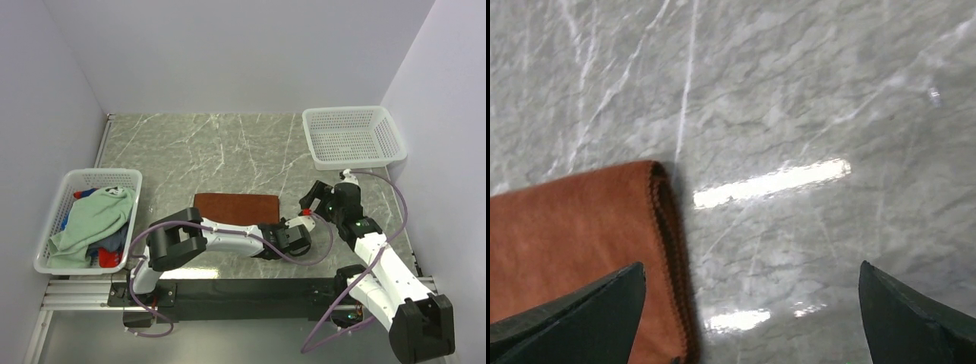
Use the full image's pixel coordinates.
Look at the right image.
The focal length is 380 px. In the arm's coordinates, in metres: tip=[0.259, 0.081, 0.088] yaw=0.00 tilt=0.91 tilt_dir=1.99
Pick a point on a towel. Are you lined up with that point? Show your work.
Towel: pixel (557, 258)
Spot straight below the gripper: (819, 249)
Gap right in the image ≈ -0.225 m
Gap up in the image ≈ -0.020 m
Image right, in the arm's axes = (cos(yaw), sin(yaw)) = (cos(0.00), sin(0.00)) = (1.000, 0.000)
Image up, in the arm's axes = (-sin(yaw), cos(yaw)) = (0.000, 1.000)
Move = gap right × image right + gap up × image up = -0.225 × (1.000, 0.000) + (-0.020) × (0.000, 1.000) = (-0.225, -0.020) m
Target = tip + move = (0.259, 0.081) + (-0.225, -0.020) = (0.034, 0.061) m
Length of the move = √((-0.225)² + (-0.020)²) = 0.226 m
Lined up (within 0.02 m)? 0.226 ≥ 0.02, so no
